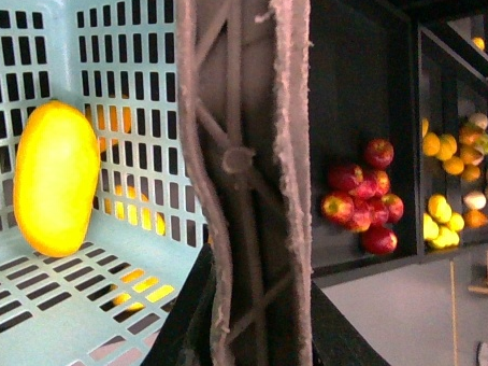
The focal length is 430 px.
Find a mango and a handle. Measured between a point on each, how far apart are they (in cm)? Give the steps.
Mango: pixel (56, 177), depth ≈ 30.0 cm
Handle: pixel (237, 150), depth ≈ 6.9 cm
Gap in the image plane ≈ 10.7 cm
Depth gap = 30.0 - 6.9 = 23.1 cm
Total distance = √(gap in the image plane² + depth gap²) = √(10.7² + 23.1²) = 25.5 cm
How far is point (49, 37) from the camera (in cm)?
32.6
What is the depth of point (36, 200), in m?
0.30
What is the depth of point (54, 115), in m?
0.30
